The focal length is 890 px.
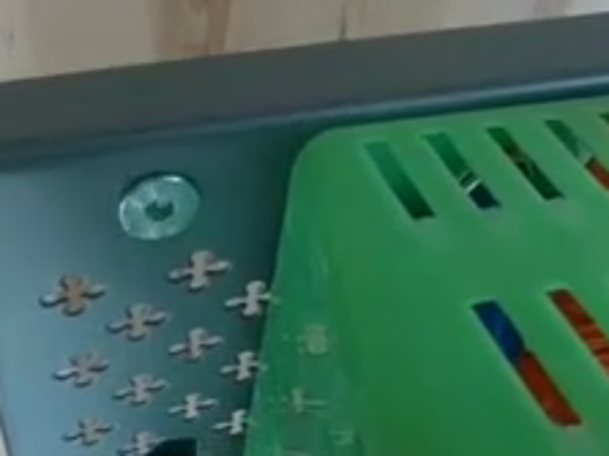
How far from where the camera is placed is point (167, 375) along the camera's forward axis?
121 mm

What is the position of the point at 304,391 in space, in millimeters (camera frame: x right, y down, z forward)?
(0, 18, 95)

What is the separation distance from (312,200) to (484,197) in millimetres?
17

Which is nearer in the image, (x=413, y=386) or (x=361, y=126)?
(x=413, y=386)

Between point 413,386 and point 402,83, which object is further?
point 402,83

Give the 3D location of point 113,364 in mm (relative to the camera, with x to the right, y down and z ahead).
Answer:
(-26, 18, 116)

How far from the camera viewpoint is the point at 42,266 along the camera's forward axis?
0.327 ft

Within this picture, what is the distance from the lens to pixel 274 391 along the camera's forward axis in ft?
0.366

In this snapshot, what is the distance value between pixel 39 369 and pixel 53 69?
0.148 meters

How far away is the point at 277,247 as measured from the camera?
0.108m

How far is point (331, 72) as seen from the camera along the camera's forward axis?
0.323 feet

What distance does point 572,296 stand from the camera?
8.0 cm

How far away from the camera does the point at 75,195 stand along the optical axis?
0.094 metres

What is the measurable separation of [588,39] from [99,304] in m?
0.066

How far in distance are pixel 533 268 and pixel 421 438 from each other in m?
0.022

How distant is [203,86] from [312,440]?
1.54 inches

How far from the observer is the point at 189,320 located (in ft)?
0.372

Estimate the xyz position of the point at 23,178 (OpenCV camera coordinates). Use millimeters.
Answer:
(-29, -5, 90)

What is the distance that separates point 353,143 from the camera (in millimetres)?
94

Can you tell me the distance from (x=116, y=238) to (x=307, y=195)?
2.3cm
